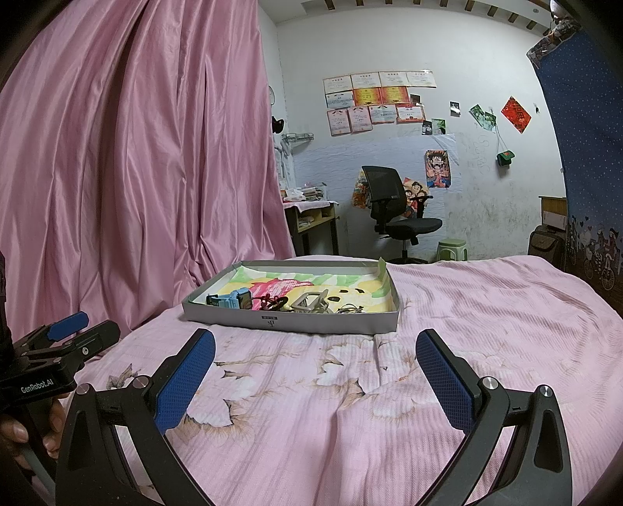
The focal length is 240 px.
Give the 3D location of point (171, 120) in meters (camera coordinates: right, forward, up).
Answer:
(-0.480, 0.597, 0.482)

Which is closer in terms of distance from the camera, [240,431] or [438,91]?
[240,431]

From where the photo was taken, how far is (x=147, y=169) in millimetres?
566

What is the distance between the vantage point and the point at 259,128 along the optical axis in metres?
1.198

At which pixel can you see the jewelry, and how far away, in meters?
[272, 301], 0.381 meters

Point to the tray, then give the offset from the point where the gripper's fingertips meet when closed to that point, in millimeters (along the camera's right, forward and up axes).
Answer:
[292,323], offset (-29, 193, -47)

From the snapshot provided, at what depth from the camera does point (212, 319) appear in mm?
347

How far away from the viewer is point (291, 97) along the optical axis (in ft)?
6.761

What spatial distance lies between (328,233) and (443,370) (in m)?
2.246

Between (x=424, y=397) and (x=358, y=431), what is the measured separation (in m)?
0.071

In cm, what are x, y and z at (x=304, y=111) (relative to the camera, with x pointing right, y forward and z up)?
(-8.9, 207.5, 152.4)

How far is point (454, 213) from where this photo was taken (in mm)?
1929

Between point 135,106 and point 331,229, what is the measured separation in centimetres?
189.7

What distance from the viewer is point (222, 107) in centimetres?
98.2

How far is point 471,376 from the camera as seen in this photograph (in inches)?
2.53

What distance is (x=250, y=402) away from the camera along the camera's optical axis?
18.3cm

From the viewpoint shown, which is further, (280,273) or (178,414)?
(280,273)

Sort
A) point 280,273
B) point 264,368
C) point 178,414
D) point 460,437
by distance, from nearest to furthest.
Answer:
point 178,414 → point 460,437 → point 264,368 → point 280,273

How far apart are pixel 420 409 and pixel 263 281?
418mm

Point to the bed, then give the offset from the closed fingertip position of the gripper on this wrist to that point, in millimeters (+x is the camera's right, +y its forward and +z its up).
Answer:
(486, 311), offset (283, 181, -44)
